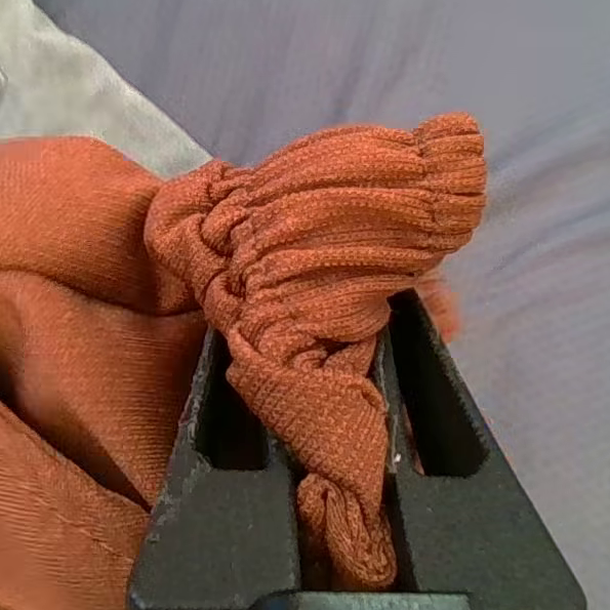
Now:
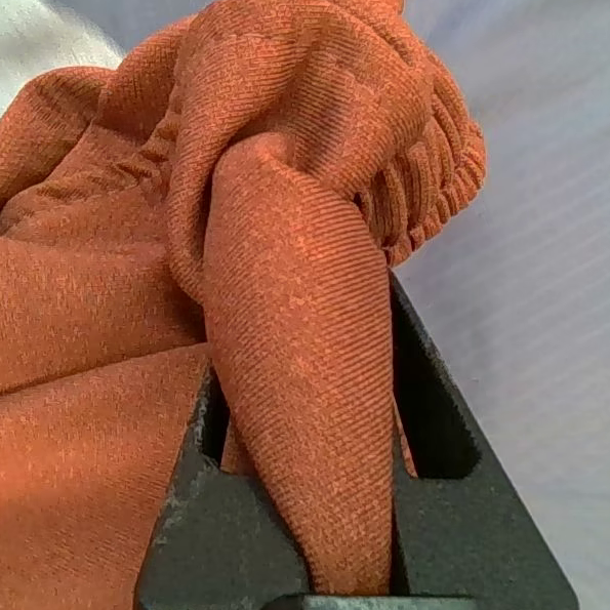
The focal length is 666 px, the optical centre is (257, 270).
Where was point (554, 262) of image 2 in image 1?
[575, 401]
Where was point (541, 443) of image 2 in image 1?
[564, 512]
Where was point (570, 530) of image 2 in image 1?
[581, 570]
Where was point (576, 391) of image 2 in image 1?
[587, 481]
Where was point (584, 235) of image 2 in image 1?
[595, 386]
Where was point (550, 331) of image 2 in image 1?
[571, 442]
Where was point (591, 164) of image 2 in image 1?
[600, 344]
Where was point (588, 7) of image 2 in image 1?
[601, 254]
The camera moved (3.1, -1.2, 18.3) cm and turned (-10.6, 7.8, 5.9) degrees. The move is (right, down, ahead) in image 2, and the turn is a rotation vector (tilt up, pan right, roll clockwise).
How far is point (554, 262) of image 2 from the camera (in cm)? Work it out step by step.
Match in image 1: (575, 401)
Lens distortion: small
With the camera's turn undone = (575, 401) rotated by (10.6, -7.8, -5.9) degrees = (471, 246)
Shift in x = 471 - 554 = -83 px
Pixels from centre = 471 - 257 = 214 px
Depth = (focal length * move right - pixels from centre * move ahead) / shift = (666 * 3.1 - 214 * 18.3) / (-83) = (2064.6 - 3916.2) / (-83) = -1851.6 / (-83) = 22.3 cm
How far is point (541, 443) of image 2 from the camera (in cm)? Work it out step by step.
Match in image 1: (564, 512)
Lens distortion: small
With the camera's turn undone = (564, 512) rotated by (10.6, -7.8, -5.9) degrees = (464, 347)
Shift in y = 347 - 443 = -96 px
Pixels from centre = 347 - 270 = 77 px
Depth = (focal length * move down - pixels from centre * move ahead) / shift = (666 * (-1.2) - 77 * 18.3) / (-96) = (-799.2 - 1409.1) / (-96) = -2208.3 / (-96) = 23.0 cm
